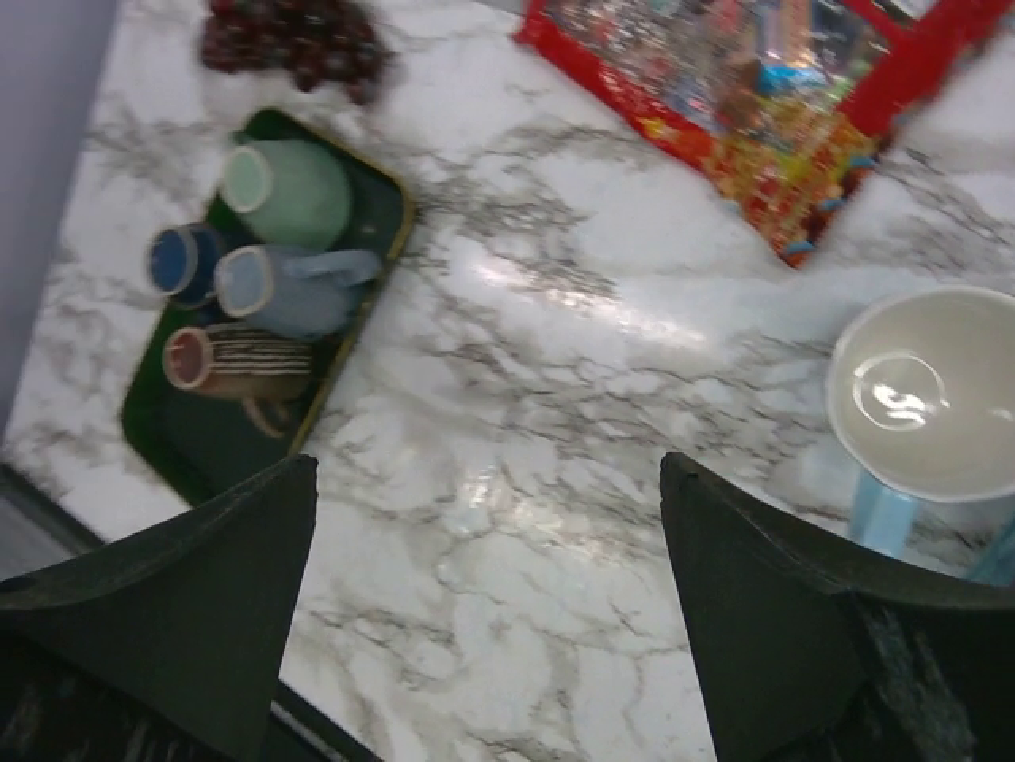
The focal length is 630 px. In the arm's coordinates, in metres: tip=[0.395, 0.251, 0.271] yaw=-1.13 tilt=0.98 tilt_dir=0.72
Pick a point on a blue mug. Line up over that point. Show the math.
Blue mug: pixel (291, 292)
Where the gripper would land: (660, 435)
Error right in the picture ≈ -0.219 m
Error up in the picture ≈ 0.093 m
Picture right, in the arm's axes = (cos(yaw), sin(yaw)) = (cos(-1.13), sin(-1.13)) = (0.427, -0.904)
Picture up, in the arm's axes = (-sin(yaw), cos(yaw)) = (0.904, 0.427)
Move = error right × picture right + error up × picture up = -0.219 × (0.427, -0.904) + 0.093 × (0.904, 0.427) = (-0.009, 0.238) m
Goal = tip + move = (0.395, 0.251) + (-0.009, 0.238) = (0.386, 0.489) m
Distance to move = √((-0.009)² + 0.238²) = 0.238 m
Lined up before moving (within 0.02 m)? 0.238 ≥ 0.02, so no
